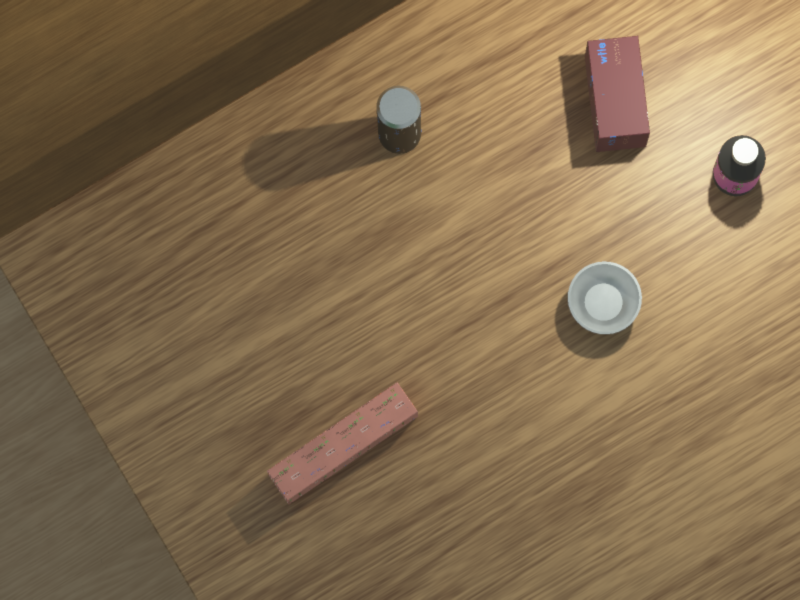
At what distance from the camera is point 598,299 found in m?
3.657

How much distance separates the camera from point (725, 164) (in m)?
3.599

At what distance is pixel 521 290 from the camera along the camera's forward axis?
3664mm

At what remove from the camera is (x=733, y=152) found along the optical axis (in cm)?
357.2

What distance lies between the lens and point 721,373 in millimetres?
3642

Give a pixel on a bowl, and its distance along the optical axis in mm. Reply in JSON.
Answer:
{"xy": [604, 297], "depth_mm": 3657}

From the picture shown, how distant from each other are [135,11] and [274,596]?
71.9 cm

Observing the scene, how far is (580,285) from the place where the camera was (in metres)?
3.651

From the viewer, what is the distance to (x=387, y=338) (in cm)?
365.5

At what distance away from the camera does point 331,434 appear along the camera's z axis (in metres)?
3.594

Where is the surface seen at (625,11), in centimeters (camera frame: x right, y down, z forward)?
(28.0, -35.9, 373.0)

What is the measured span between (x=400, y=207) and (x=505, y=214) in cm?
12.9

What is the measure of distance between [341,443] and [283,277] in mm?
226

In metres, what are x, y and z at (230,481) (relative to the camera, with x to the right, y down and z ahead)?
(-0.205, 0.219, 3.624)

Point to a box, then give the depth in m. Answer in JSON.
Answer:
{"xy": [342, 443], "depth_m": 3.591}

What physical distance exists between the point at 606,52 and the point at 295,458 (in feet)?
2.036
